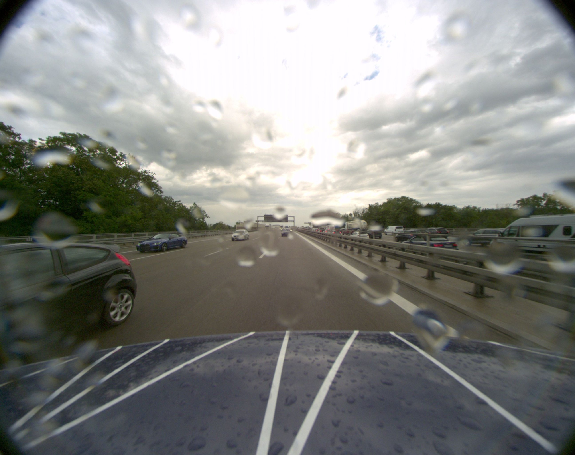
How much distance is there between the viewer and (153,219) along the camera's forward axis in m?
32.7

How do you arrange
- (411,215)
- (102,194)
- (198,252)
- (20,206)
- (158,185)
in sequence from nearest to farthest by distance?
(198,252)
(20,206)
(102,194)
(158,185)
(411,215)

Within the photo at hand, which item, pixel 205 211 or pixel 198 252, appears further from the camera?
pixel 205 211

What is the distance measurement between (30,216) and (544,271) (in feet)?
148

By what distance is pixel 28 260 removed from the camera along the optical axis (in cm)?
247

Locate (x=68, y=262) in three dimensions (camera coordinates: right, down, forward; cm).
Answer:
(-309, 46, 283)

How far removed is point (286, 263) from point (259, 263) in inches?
50.6

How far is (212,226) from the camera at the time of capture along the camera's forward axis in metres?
56.2

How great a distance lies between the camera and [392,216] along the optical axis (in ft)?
244

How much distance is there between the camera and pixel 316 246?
16.6 meters

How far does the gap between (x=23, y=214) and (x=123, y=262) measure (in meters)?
33.2

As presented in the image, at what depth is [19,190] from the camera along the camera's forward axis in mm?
22291

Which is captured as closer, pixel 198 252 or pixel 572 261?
pixel 572 261

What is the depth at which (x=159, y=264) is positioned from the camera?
10.1 m

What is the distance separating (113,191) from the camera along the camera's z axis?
29065 mm

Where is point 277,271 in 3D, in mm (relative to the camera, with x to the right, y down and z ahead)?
(-410, 1571, 7554)

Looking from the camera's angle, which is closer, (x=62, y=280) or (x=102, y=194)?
(x=62, y=280)

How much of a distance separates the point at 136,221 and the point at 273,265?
31675 millimetres

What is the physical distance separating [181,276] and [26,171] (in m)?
39.0

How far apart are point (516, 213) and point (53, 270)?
222ft

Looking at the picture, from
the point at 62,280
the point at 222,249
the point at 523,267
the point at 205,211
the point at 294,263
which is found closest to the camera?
the point at 62,280

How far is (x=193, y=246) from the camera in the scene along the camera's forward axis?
790 inches

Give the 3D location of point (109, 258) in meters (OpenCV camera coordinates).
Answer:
(-3.05, 0.49, 3.44)
